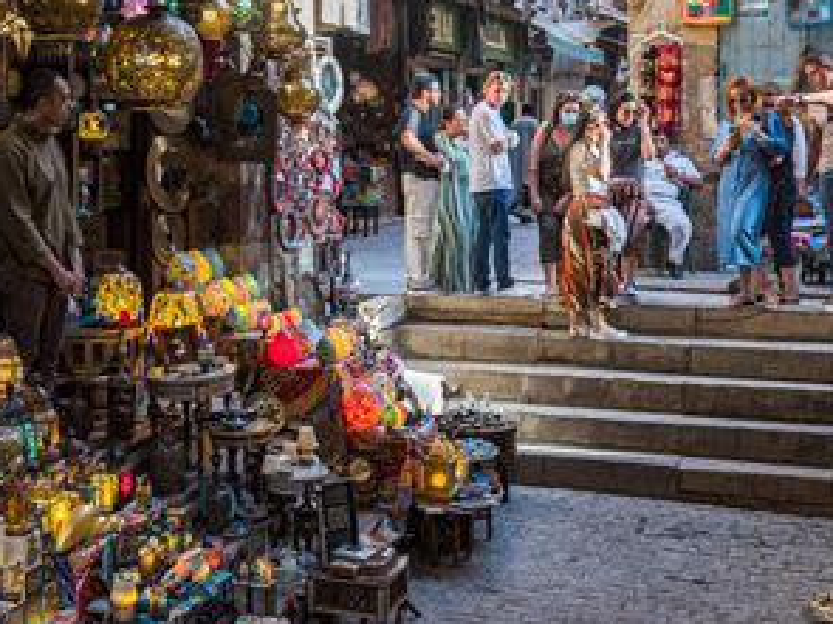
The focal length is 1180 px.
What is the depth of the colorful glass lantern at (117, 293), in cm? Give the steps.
Edge pixels: (119, 268), (119, 324)
Actual size ≈ 28.5 cm
Apparent size = 324 − 268 = 56 px
Distance = focal length × actual size / apparent size = 1180 × 28.5 / 56 = 600.5 cm
